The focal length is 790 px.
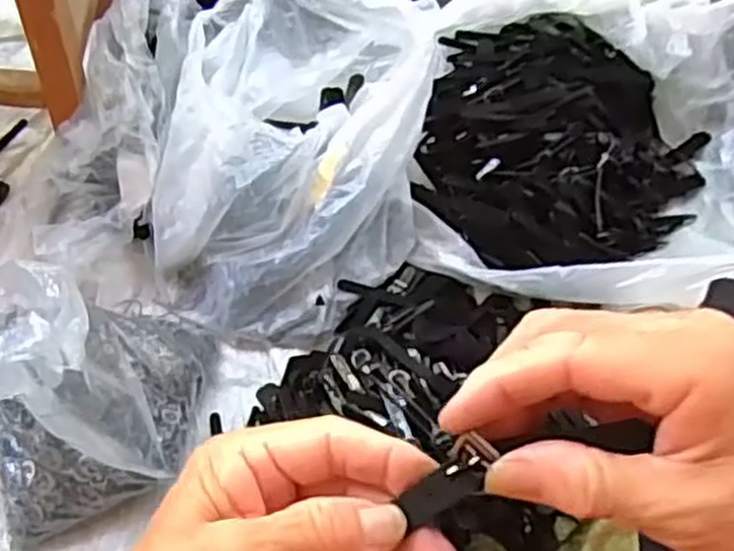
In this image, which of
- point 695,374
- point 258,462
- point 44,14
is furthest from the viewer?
point 44,14

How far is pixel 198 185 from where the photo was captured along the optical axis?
2.390 ft

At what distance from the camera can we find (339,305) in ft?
2.527

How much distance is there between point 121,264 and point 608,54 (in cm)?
54.6

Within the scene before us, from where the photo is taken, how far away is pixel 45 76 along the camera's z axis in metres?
0.732

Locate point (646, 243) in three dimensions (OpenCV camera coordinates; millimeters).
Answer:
(264, -30, 846)

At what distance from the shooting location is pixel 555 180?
79.5 centimetres

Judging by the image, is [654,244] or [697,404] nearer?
[697,404]

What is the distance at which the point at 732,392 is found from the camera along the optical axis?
22.2 centimetres

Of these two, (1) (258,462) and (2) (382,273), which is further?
(2) (382,273)

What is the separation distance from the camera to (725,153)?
0.910m

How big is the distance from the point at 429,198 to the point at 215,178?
0.734 feet

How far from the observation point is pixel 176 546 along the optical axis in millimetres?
229

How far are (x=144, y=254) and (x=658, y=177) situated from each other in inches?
21.43

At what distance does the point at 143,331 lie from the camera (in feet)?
2.276

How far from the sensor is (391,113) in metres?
0.752

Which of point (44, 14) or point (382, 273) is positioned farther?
point (382, 273)

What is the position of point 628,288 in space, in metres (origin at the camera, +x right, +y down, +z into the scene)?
(0.217, 0.012, 0.742)

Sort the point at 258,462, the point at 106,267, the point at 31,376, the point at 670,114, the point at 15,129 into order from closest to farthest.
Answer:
1. the point at 258,462
2. the point at 31,376
3. the point at 106,267
4. the point at 15,129
5. the point at 670,114

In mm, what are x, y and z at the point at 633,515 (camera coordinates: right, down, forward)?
(69, 64, 230)

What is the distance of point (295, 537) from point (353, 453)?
0.037 m

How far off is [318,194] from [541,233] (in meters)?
0.216

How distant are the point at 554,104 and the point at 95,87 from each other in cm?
45.0
